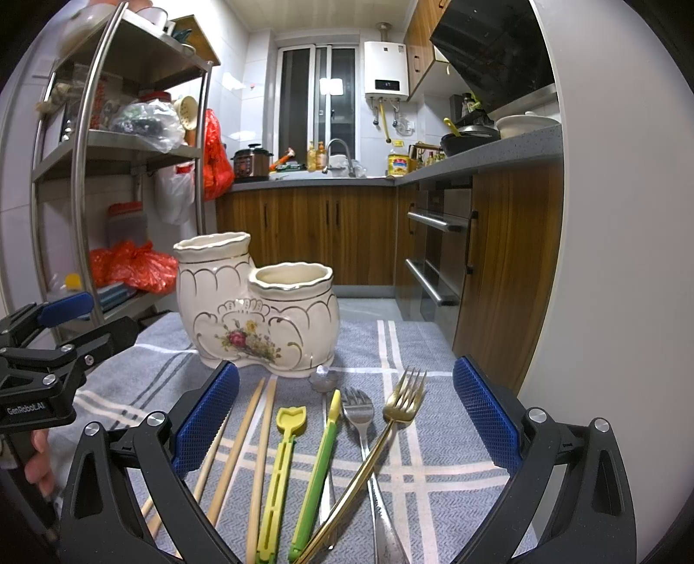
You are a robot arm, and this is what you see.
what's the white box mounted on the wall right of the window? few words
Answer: a wall-mounted water heater
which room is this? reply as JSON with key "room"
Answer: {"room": "kitchen"}
What is the distance between the camera and the gold fork at (400, 409)? No need to be exact.
Answer: I'd estimate 0.20 m.
which one is more distant the silver fork at (360, 417) or the spot at pixel (230, 227)
Answer: The spot at pixel (230, 227) is more distant.
Depth of the silver spoon at (323, 382) from the viewer? No need to be exact.
Answer: Roughly 0.24 m from the viewpoint.
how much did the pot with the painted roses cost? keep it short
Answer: can't tell from a photo
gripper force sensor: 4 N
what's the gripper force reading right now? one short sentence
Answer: The gripper force sensor reads 4 N.
